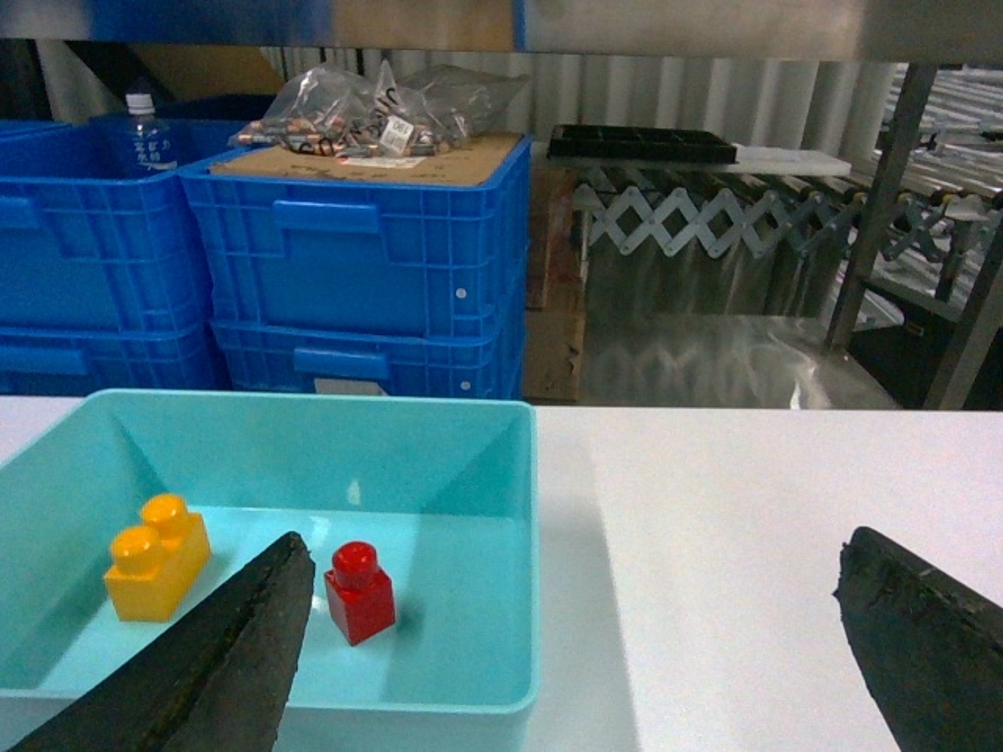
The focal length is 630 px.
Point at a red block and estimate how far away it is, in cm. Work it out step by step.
Position in the image: (358, 592)
Endpoints: (329, 605), (388, 576)
Apparent size = sqrt((388 - 329)^2 + (605 - 576)^2) = 66 px
True size ≈ 3.9 cm
Distance = focal length * true size / apparent size = 630 * 3.9 / 66 = 37.2 cm
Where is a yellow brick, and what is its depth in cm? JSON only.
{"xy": [159, 555], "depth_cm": 38.0}
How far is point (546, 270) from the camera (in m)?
1.054
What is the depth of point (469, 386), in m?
0.688
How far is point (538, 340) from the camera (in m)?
1.116
